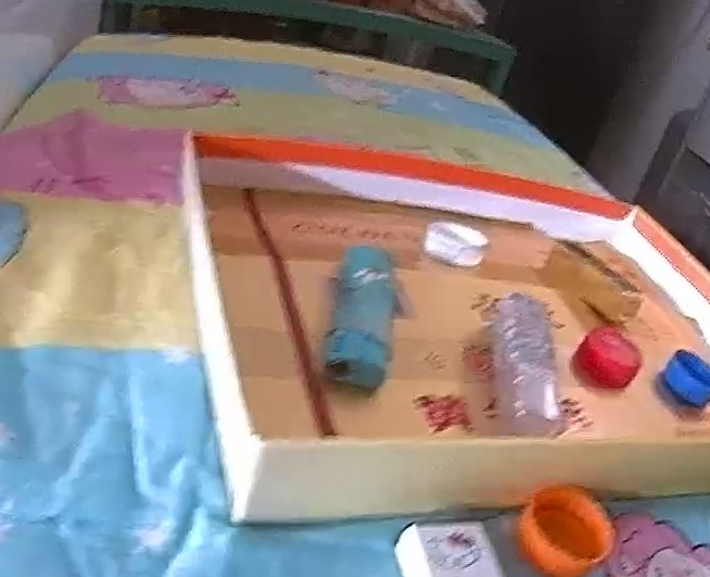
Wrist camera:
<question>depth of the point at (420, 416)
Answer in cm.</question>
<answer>23.3 centimeters</answer>
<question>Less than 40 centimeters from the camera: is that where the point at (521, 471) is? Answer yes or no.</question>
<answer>Yes</answer>
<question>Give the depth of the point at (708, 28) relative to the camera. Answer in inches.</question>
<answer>83.3 inches</answer>
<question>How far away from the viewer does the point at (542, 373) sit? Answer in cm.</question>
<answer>24.2 centimeters</answer>
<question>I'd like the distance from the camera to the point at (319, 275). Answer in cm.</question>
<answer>28.9 centimeters</answer>
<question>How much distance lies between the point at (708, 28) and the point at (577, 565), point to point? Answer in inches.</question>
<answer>99.9 inches</answer>
